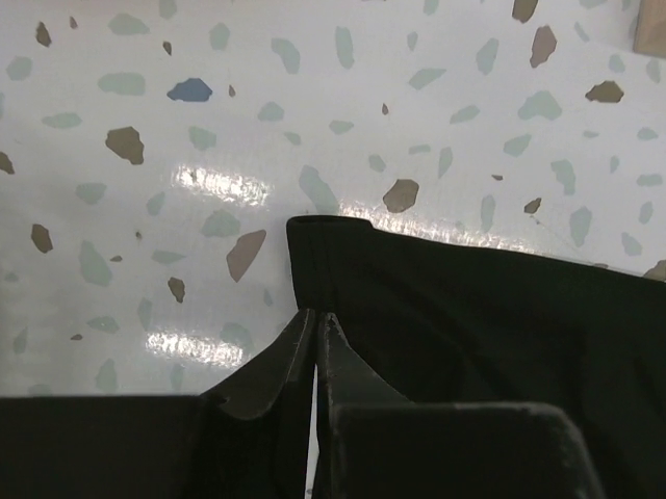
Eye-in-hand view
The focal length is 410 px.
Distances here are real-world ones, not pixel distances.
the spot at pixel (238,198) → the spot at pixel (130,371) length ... 0.098 m
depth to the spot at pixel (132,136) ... 0.185 m
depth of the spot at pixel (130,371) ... 0.192 m
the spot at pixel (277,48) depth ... 0.188 m
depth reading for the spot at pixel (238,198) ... 0.191 m
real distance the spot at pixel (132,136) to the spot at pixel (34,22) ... 0.064 m
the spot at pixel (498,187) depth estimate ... 0.200 m
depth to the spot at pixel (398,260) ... 0.196 m
